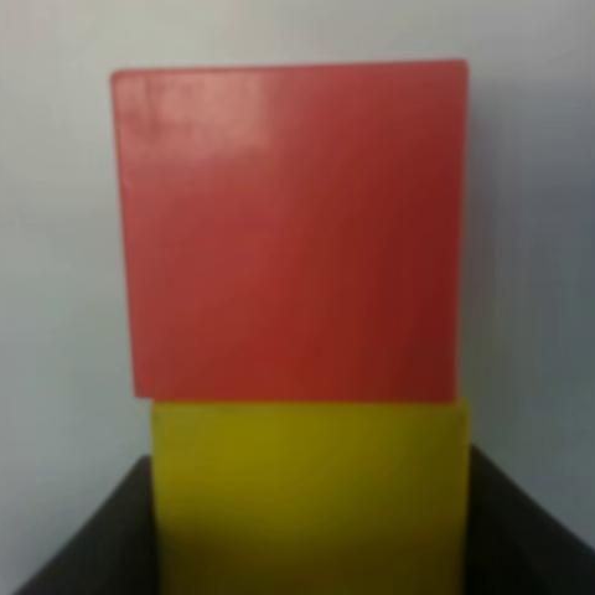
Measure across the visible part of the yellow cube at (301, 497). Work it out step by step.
Physical span ≈ 4.0 cm
Opposite edges: (154, 497), (466, 497)
Span in the image = 466 - 154 = 312 px
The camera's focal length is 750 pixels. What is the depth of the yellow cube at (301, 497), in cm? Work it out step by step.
Depth = focal length · physical span / span in the image = 750 · 4.0 / 312 = 9.6 cm
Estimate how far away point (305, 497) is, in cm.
9.6
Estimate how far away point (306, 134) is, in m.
0.09
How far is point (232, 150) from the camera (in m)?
0.09
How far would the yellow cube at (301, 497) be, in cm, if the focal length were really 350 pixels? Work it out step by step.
Depth = focal length · physical span / span in the image = 350 · 4.0 / 312 = 4.5 cm
